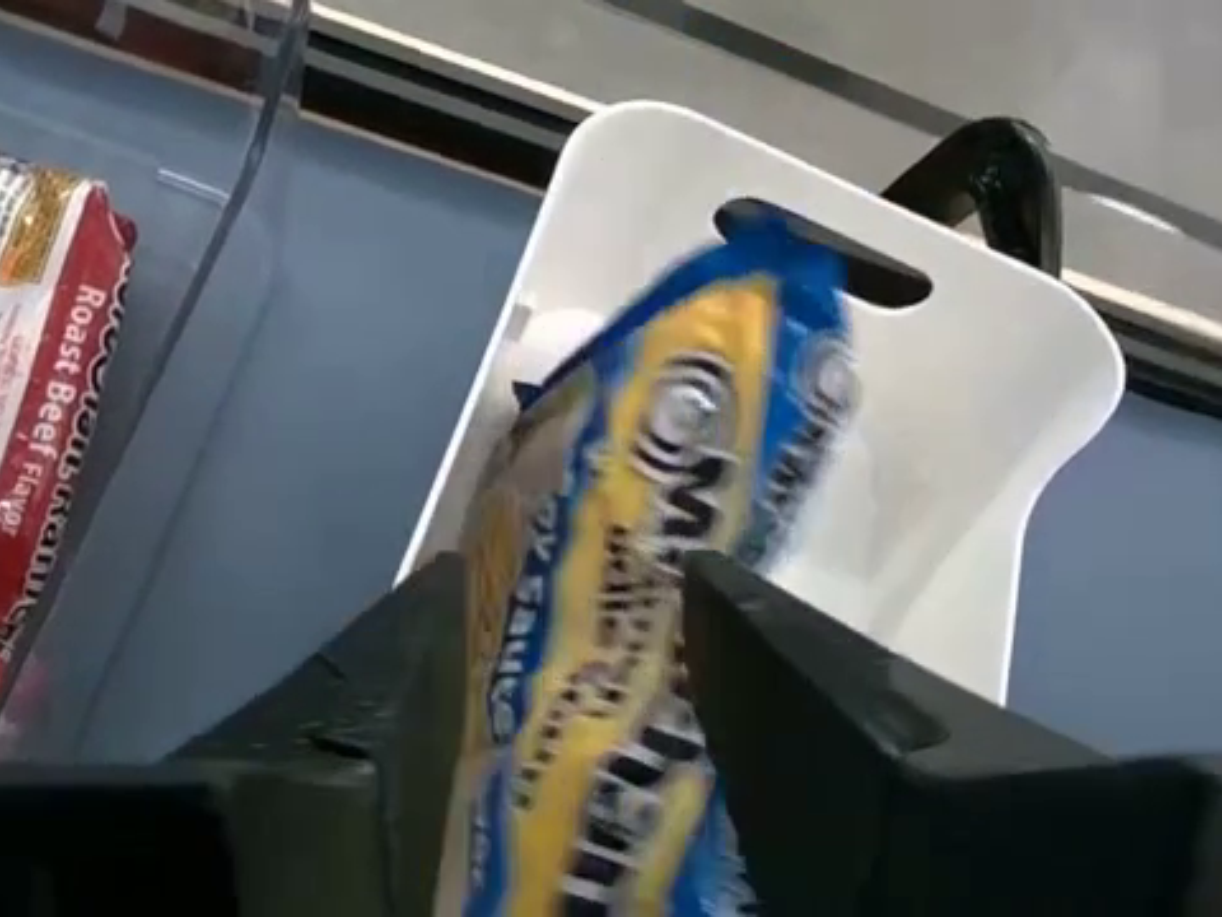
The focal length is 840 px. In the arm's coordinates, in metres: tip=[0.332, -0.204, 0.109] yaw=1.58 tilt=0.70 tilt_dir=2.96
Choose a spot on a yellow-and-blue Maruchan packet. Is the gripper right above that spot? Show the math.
Yellow-and-blue Maruchan packet: at (650, 551)
Where the gripper would land: (591, 602)
Gap right in the picture: about 0.007 m
Gap up in the picture: about 0.007 m
Picture right, in the arm's axes = (cos(yaw), sin(yaw)) = (cos(1.58), sin(1.58)) = (-0.009, 1.000)
Picture up, in the arm's axes = (-sin(yaw), cos(yaw)) = (-1.000, -0.009)
Move = gap right * picture right + gap up * picture up = 0.007 * (-0.009, 1.000) + 0.007 * (-1.000, -0.009) = (-0.007, 0.007) m
Target = tip + move = (0.332, -0.204) + (-0.007, 0.007) = (0.325, -0.197) m
Distance to move = sqrt((-0.007)^2 + 0.007^2) = 0.010 m
Lined up (within 0.02 m)? 0.010 < 0.02, so yes
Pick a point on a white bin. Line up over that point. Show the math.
White bin: at (981, 436)
Where the gripper would land: (591, 602)
Gap right in the picture: about 0.115 m
Gap up in the picture: about 0.052 m
Picture right, in the arm's axes = (cos(yaw), sin(yaw)) = (cos(1.58), sin(1.58)) = (-0.009, 1.000)
Picture up, in the arm's axes = (-sin(yaw), cos(yaw)) = (-1.000, -0.009)
Move = gap right * picture right + gap up * picture up = 0.115 * (-0.009, 1.000) + 0.052 * (-1.000, -0.009) = (-0.053, 0.115) m
Target = tip + move = (0.332, -0.204) + (-0.053, 0.115) = (0.279, -0.089) m
Distance to move = sqrt((-0.053)^2 + 0.115^2) = 0.127 m
Lined up to begin with (within 0.02 m)? 0.127 >= 0.02, so no
